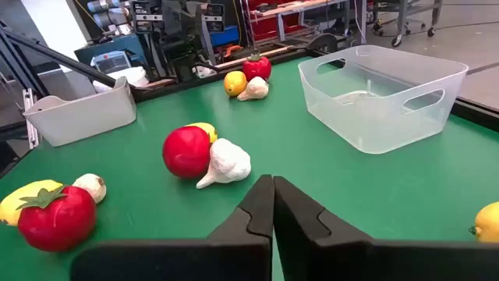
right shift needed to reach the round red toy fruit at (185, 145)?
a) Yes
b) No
b
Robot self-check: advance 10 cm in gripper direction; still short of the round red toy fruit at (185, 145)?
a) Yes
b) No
a
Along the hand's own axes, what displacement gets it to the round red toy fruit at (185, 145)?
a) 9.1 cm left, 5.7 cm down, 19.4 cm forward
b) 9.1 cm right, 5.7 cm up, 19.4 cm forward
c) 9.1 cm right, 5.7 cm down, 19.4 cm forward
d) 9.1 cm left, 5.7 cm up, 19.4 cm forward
a
